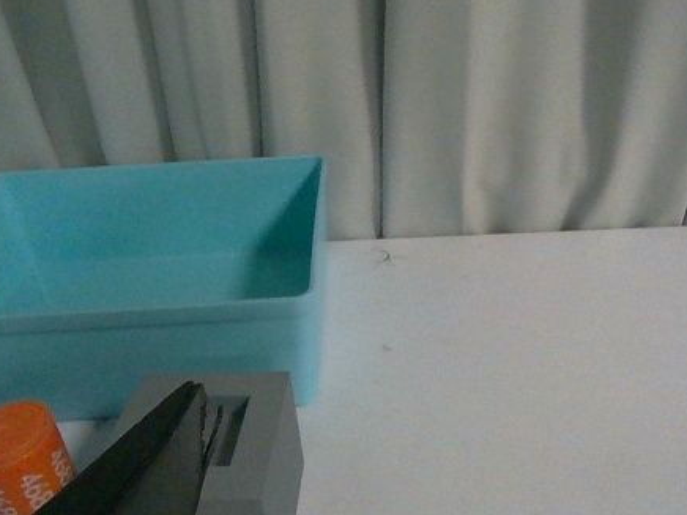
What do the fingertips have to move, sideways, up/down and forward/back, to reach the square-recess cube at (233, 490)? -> 80 millimetres to the left / 181 millimetres down / 124 millimetres forward
